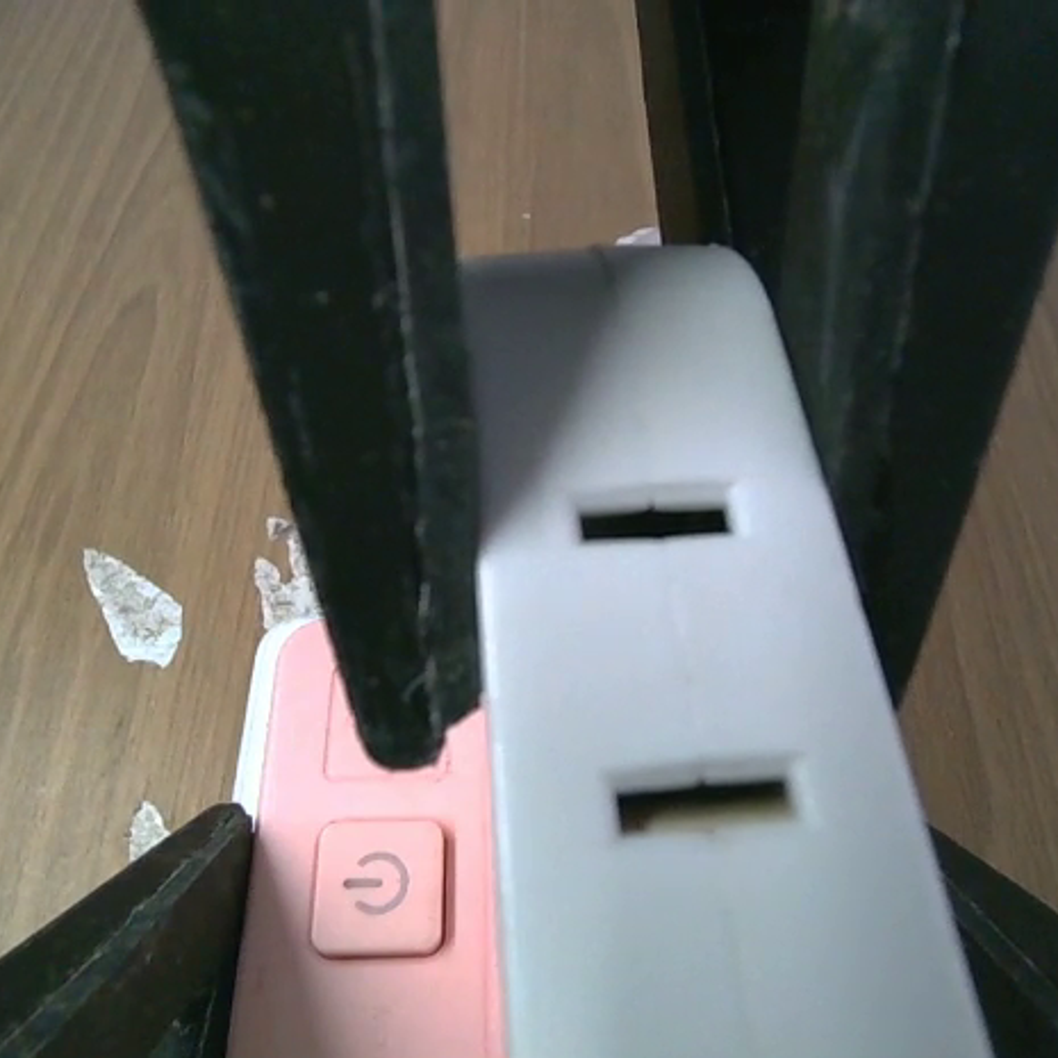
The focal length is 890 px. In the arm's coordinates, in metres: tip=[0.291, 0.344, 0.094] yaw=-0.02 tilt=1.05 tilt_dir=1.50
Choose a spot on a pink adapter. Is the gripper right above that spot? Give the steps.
Pink adapter: pixel (367, 968)
Where the gripper would land: (554, 855)
Offset right in the image ≈ -0.018 m
Offset up in the image ≈ -0.012 m
Image right, in the arm's axes = (cos(yaw), sin(yaw)) = (cos(-0.02), sin(-0.02)) = (1.000, -0.020)
Image up, in the arm's axes = (-sin(yaw), cos(yaw)) = (0.020, 1.000)
Move = offset right × image right + offset up × image up = -0.018 × (1.000, -0.020) + (-0.012) × (0.020, 1.000) = (-0.018, -0.012) m
New position = tip + move = (0.291, 0.344) + (-0.018, -0.012) = (0.273, 0.332) m
Length of the move = √((-0.018)² + (-0.012)²) = 0.022 m
Lined up (within 0.02 m)? 0.022 ≥ 0.02, so no
